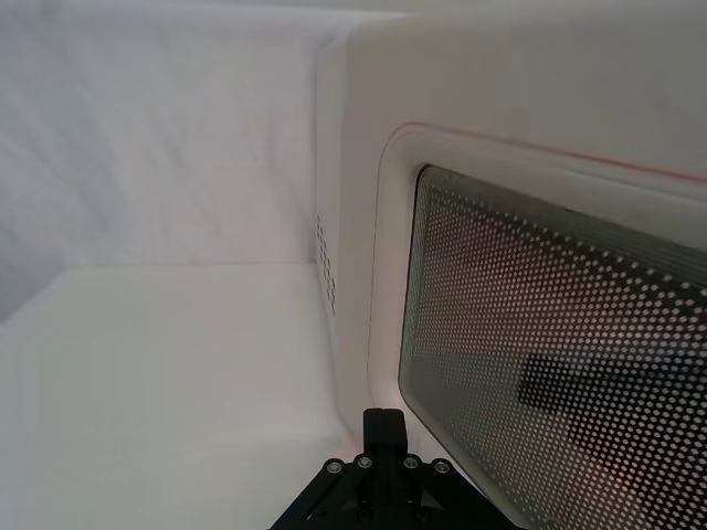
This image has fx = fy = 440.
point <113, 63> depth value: 0.455 metres.
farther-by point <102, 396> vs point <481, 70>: 0.202 metres.
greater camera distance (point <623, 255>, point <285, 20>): Point <285, 20>.
